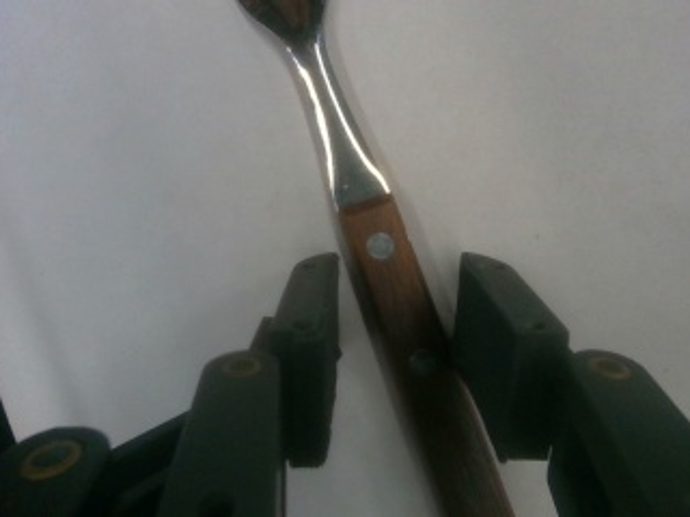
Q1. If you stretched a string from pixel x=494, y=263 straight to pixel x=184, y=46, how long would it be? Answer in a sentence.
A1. It comes to 0.090 meters.

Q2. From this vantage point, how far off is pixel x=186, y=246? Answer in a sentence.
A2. I'd say 0.116 meters.

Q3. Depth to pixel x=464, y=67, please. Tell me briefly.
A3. Roughly 0.111 meters.

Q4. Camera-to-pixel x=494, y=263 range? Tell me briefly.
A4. Maybe 0.088 meters.

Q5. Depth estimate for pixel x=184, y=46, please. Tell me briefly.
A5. Close to 0.115 meters.

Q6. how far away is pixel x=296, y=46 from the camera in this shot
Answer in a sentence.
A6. Its depth is about 0.112 meters.

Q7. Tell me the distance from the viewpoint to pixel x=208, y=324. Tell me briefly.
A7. Maybe 0.116 meters.

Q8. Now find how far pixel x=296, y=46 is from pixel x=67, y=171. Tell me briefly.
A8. ~0.064 meters

